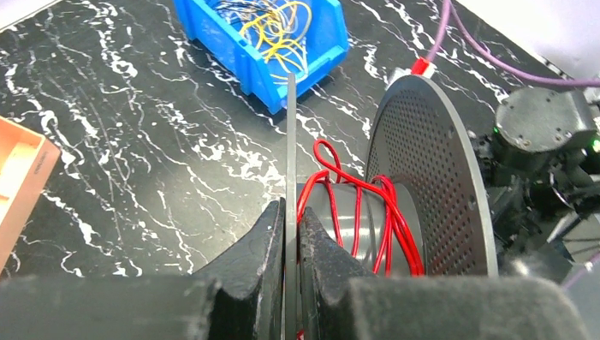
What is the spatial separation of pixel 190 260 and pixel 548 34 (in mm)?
698

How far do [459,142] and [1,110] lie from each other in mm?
619

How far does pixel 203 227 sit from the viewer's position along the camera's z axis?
48.3cm

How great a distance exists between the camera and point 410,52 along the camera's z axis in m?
0.63

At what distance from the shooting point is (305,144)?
0.54 m

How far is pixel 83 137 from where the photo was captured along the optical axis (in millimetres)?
513

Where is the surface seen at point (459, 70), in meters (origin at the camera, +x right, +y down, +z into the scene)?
(0.269, -0.168, 0.622)

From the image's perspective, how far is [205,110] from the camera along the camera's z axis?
0.55 metres

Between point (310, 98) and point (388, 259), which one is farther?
point (310, 98)

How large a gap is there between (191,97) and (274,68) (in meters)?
0.13

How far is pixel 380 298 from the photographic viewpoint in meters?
0.03

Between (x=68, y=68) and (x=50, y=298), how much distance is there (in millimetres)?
636

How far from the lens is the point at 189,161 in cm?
51.4

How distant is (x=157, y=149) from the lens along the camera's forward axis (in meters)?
0.52

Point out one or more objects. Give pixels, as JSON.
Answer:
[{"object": "red cable", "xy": [357, 220]}]

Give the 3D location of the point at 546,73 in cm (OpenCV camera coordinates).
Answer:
(43.1, -16.9, 64.1)

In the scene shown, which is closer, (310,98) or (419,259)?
(419,259)

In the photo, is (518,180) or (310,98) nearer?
(518,180)
